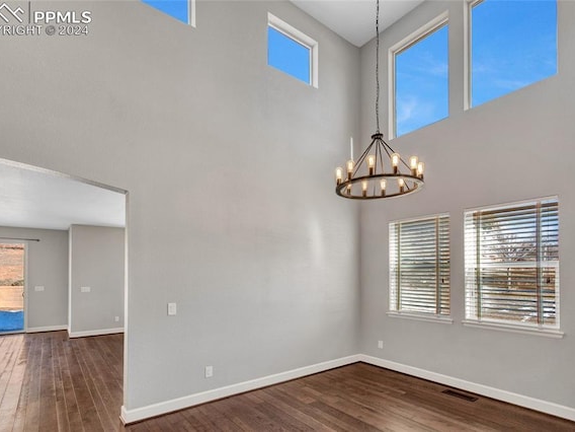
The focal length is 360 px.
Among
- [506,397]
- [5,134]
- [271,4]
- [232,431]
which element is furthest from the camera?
[271,4]

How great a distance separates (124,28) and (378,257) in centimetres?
459

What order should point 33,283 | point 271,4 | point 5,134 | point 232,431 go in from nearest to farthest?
point 5,134, point 232,431, point 271,4, point 33,283

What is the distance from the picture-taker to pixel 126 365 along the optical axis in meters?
3.59

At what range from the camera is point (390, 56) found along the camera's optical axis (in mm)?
5917

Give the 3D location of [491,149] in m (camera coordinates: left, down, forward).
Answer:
(-2.54, -0.82, 4.43)

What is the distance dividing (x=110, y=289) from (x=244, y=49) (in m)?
6.97

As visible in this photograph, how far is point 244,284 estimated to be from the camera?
15.1 feet

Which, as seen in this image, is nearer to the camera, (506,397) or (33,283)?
(506,397)

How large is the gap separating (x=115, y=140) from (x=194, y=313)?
2.07 m

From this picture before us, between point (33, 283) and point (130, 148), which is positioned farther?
point (33, 283)

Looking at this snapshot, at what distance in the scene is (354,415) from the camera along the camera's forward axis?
3809 millimetres

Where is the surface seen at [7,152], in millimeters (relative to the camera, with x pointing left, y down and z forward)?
(2295, -519, 2936)

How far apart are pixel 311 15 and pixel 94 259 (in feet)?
24.3

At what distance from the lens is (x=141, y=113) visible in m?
3.84

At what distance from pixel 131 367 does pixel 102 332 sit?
5.95 metres

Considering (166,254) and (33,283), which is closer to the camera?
(166,254)

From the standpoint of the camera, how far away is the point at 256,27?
4.97 metres

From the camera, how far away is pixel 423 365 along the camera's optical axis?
4971mm

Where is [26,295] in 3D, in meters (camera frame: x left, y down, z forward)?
(6.58, 2.01, 9.04)

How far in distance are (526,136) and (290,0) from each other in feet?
12.6

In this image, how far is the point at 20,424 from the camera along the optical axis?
359cm

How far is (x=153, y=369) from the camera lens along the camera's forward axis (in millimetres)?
3770
